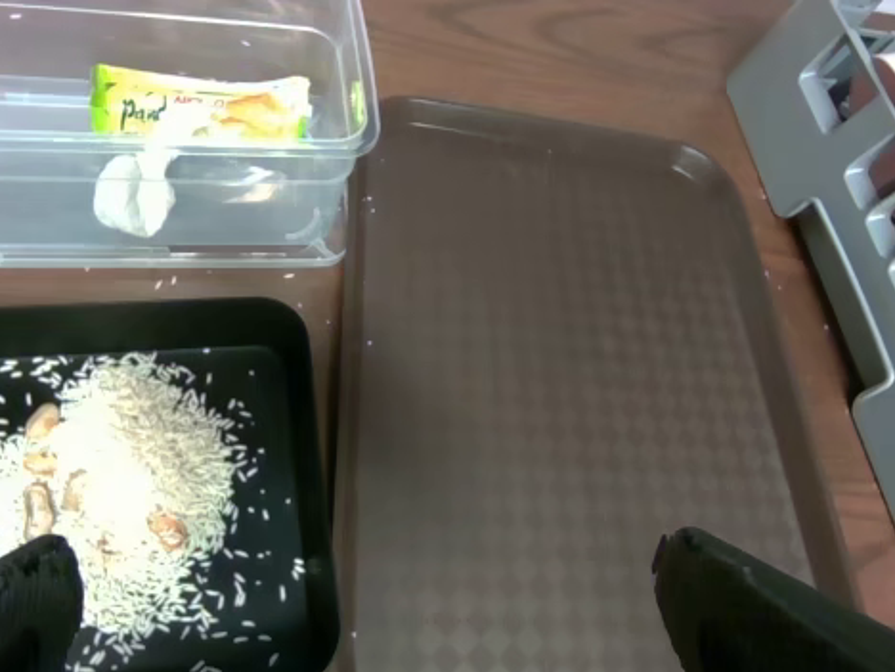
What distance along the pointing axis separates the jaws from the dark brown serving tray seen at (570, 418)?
24.8 centimeters.
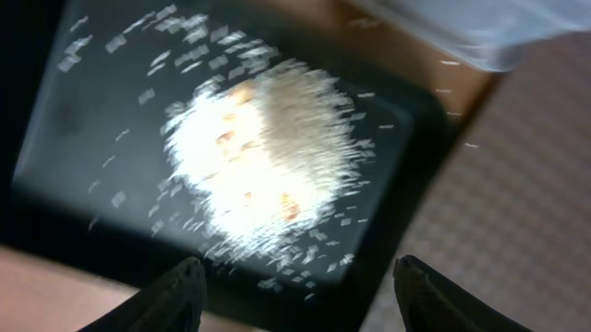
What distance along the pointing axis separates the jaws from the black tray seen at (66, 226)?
9.9 centimeters.
